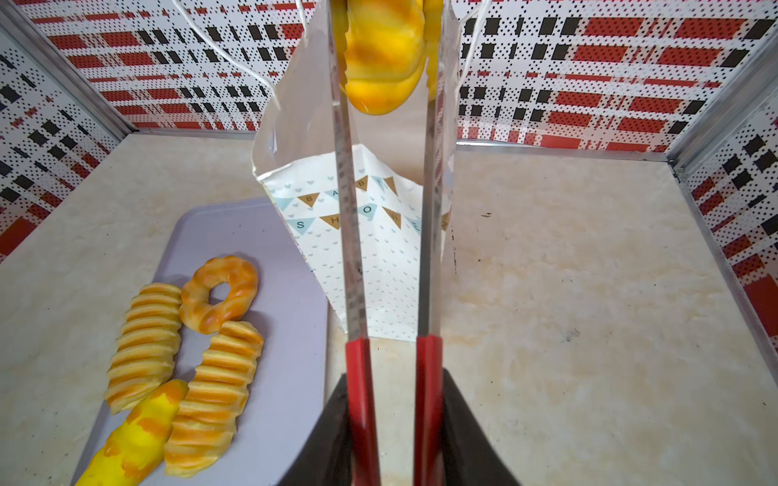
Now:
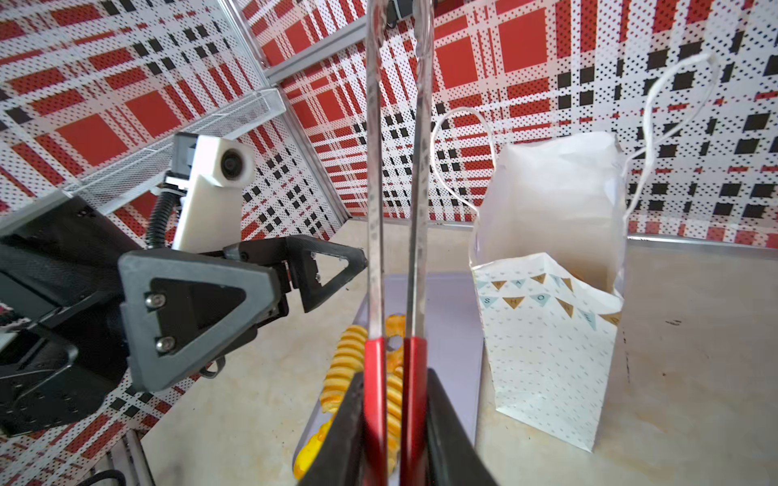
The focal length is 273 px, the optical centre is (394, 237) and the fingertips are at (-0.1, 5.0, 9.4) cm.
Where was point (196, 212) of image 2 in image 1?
out of view
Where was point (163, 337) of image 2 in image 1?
out of view
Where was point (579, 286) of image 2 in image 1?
[403, 186]
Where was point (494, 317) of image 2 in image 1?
[316, 244]
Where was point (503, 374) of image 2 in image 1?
[344, 300]
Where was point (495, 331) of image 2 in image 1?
[322, 260]
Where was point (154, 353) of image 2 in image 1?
out of view
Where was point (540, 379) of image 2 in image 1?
[381, 295]
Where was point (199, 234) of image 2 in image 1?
out of view
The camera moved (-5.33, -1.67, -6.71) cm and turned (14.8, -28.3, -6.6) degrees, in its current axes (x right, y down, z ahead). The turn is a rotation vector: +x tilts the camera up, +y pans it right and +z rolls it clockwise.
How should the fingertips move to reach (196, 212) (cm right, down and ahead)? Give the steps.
In image 1: out of view, so can't triangulate
Depth ≈ 18.0 cm
Right of the camera = (x - centre x) · depth / focal length = (196 - 394) · 18.0 / 273 = -13.1 cm
Down from the camera = (y - centre y) · depth / focal length = (212 - 237) · 18.0 / 273 = -1.6 cm
Offset = (right, down, depth) - fingertips = (-13.1, -1.6, 18.0) - (-0.1, 5.0, 9.4) = (-13.0, -6.6, 8.6) cm
Between the fingers? no
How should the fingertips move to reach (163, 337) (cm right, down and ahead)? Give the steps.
In image 1: out of view, so can't triangulate
Depth ≈ 13.4 cm
Right of the camera ≈ -11.4 cm
Down from the camera ≈ 4.6 cm
Offset = (right, down, depth) - fingertips = (-11.4, 4.6, 13.4) - (-0.1, 5.0, 9.4) = (-11.3, -0.4, 4.0) cm
Between the fingers? no
